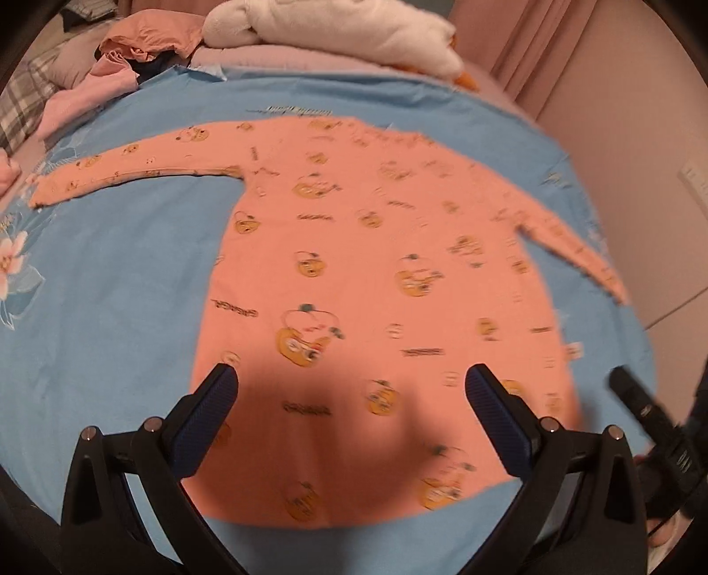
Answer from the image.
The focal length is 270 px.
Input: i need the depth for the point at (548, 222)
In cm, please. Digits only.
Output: 38.3
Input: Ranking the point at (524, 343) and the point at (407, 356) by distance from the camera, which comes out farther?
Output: point at (524, 343)
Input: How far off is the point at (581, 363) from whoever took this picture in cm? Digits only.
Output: 25.4
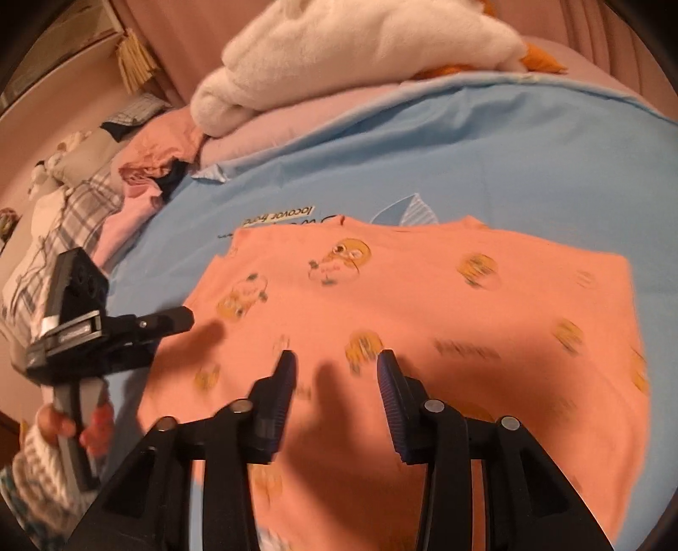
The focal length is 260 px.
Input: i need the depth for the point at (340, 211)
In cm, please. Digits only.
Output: 21.4
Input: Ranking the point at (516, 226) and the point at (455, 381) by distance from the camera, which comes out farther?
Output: point at (516, 226)
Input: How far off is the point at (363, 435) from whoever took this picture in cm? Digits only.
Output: 11.0
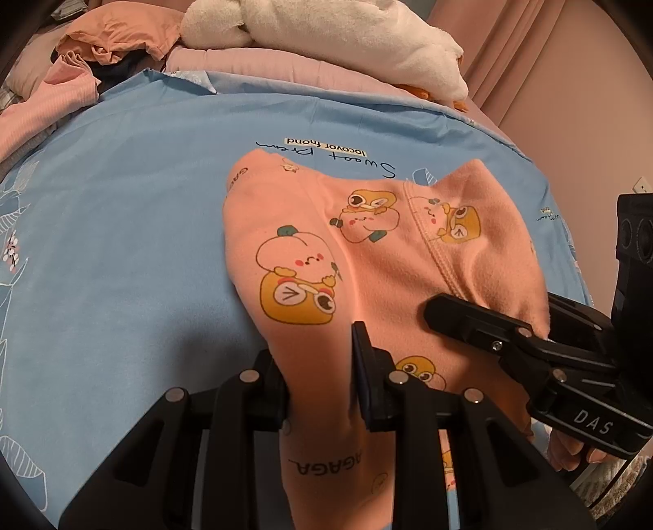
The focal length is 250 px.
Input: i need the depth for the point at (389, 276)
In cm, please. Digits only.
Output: 12.3
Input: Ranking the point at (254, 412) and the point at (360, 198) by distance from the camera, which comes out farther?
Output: point at (360, 198)
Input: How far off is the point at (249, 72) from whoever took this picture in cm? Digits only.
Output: 28.2
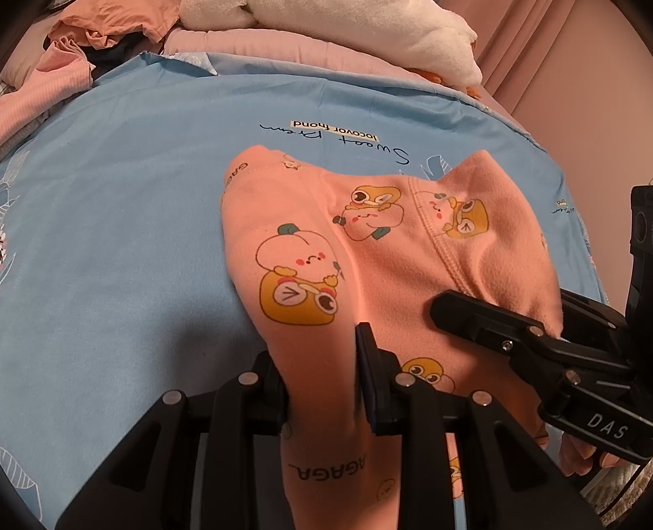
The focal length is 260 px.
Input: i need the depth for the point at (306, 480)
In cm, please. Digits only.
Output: 7.0
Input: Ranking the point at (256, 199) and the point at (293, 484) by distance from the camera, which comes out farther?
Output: point at (256, 199)
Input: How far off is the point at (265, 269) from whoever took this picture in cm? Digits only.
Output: 10.1
